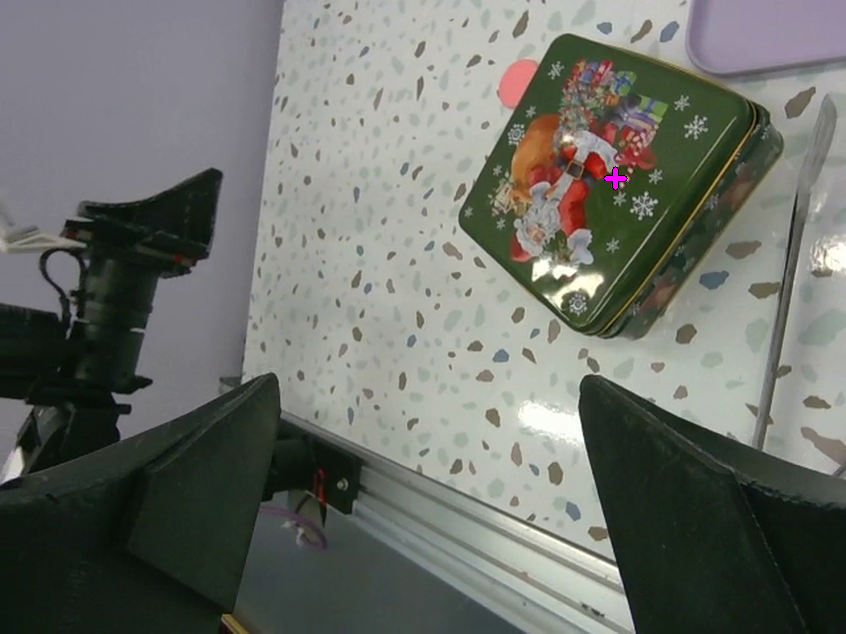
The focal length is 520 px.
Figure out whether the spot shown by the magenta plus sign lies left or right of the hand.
right

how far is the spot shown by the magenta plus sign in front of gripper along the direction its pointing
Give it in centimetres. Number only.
21.1

